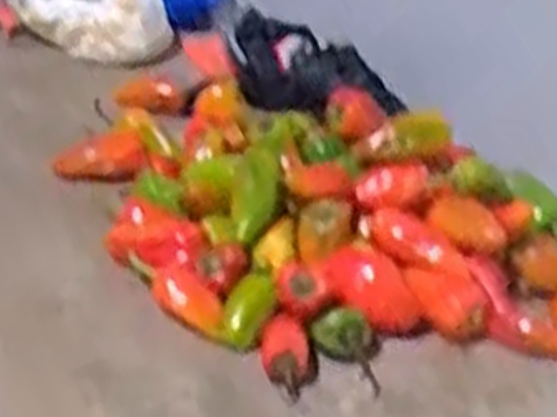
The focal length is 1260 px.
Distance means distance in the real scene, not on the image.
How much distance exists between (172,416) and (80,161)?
325mm

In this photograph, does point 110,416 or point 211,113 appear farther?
point 211,113

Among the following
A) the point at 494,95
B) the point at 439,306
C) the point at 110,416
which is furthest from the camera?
the point at 494,95

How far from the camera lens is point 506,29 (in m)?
1.080

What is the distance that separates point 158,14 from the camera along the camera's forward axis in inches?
49.40

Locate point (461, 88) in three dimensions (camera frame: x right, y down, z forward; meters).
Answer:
(0.155, -0.102, 1.104)

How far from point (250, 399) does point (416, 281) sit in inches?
6.60

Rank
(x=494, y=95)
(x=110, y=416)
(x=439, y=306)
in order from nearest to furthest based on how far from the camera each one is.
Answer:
(x=110, y=416), (x=439, y=306), (x=494, y=95)

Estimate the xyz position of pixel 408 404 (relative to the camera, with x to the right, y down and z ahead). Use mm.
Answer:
(86, 132, 868)

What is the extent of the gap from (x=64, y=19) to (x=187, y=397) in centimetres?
53.7

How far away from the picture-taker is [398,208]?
967 mm

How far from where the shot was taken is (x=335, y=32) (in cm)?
115.2

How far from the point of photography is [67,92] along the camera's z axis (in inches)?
50.99

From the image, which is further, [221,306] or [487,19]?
[487,19]

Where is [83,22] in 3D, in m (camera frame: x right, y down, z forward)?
(-0.195, -0.188, 1.255)

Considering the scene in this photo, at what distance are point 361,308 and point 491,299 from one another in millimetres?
100

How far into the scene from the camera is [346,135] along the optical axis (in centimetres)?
104.6

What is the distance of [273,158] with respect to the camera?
3.176ft

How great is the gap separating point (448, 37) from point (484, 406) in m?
0.369

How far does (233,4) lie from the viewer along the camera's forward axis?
4.177 feet

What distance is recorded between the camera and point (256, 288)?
2.986ft

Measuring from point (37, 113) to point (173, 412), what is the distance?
1.806ft

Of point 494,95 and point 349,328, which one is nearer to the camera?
point 349,328
